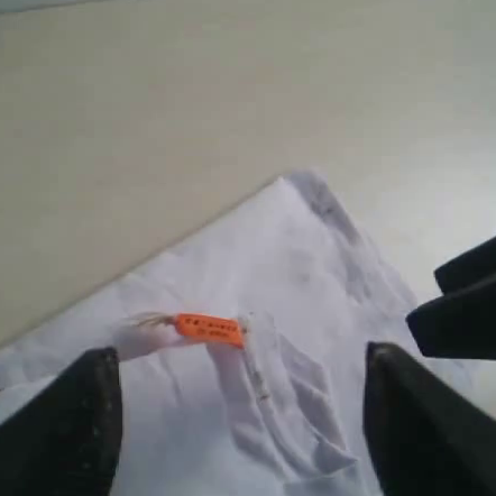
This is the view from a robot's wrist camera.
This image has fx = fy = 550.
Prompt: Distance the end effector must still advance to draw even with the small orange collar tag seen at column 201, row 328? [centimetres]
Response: 19.6

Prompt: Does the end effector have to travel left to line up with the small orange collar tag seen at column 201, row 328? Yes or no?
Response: Yes.

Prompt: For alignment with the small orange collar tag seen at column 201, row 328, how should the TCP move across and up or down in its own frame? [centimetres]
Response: left: 2.3 / down: 9.8

